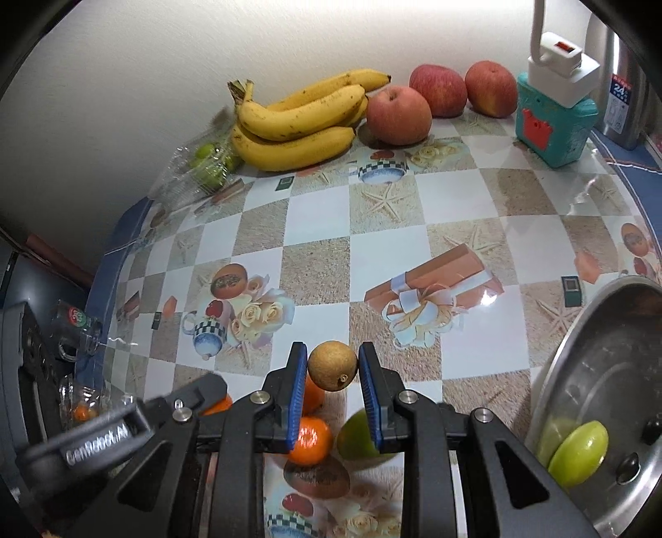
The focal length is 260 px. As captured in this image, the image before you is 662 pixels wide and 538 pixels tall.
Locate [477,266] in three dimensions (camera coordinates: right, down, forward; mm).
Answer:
(113, -14, 170)

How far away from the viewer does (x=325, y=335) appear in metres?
0.195

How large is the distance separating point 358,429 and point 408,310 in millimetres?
92

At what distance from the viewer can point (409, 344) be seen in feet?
0.556

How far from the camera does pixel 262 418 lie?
74 millimetres

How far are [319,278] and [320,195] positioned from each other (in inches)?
3.80

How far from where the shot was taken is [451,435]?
64 mm

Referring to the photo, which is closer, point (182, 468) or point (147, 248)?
point (182, 468)

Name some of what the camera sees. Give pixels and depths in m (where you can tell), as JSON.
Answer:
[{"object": "small brown fruit", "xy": [332, 365], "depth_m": 0.118}, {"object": "teal box", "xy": [555, 124]}, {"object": "white plug", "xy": [563, 70]}, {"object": "steel lid", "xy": [600, 393]}, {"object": "green fruit", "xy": [358, 439], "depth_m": 0.128}, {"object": "light green knob", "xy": [579, 453]}]

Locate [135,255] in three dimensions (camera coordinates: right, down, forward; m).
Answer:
(-0.369, -0.056, 0.378)

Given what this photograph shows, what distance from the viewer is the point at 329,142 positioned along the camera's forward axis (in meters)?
0.254

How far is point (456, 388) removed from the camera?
0.145 m

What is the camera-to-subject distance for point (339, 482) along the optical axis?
0.143 m

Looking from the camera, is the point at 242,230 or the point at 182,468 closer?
the point at 182,468

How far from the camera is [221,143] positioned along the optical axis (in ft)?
1.047

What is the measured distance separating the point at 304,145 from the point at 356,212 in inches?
4.36

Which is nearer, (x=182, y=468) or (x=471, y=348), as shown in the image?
(x=182, y=468)
